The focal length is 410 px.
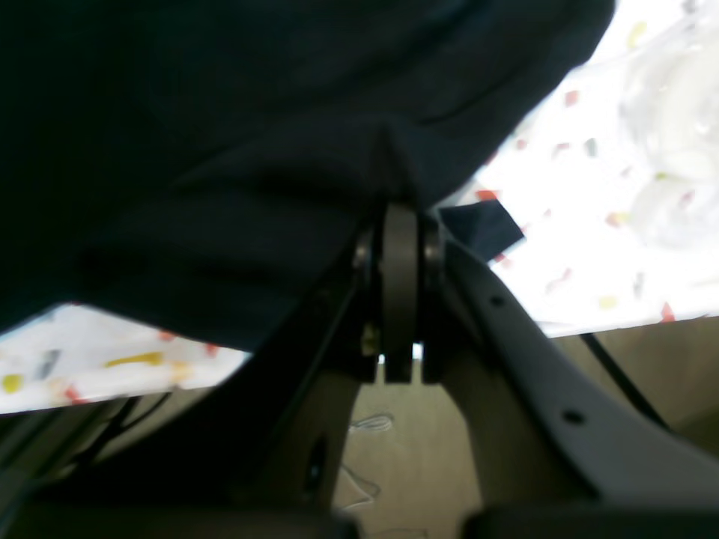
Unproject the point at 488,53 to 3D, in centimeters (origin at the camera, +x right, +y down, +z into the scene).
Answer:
(5.3, -8.8, 16.1)

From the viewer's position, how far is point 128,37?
16.9 cm

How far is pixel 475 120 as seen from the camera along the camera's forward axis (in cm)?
17.1

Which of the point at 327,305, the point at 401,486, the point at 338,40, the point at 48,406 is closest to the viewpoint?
the point at 327,305

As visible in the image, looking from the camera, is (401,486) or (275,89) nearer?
(275,89)

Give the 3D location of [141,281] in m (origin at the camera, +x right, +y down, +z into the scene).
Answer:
(-0.098, 0.005, 0.201)

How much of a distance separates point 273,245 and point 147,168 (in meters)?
0.061

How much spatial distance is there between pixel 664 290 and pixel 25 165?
31.0cm

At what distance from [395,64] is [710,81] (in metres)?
0.147

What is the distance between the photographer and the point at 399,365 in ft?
0.314

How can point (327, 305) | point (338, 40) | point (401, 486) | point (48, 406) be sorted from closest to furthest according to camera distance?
1. point (327, 305)
2. point (338, 40)
3. point (48, 406)
4. point (401, 486)

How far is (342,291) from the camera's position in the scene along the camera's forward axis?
3.39 inches

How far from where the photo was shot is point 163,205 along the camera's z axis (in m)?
0.190

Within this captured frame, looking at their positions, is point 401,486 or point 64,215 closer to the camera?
point 64,215

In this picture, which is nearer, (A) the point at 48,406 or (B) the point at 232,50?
(B) the point at 232,50

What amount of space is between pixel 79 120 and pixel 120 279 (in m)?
0.069

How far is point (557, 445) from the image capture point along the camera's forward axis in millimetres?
49

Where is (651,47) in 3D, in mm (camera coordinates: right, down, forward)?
(130, -99, 168)

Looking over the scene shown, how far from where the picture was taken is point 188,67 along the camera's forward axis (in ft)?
0.565

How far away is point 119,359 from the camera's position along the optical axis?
23.0 cm

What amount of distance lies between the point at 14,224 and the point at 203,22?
12.0 centimetres

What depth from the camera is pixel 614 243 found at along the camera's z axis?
0.199m
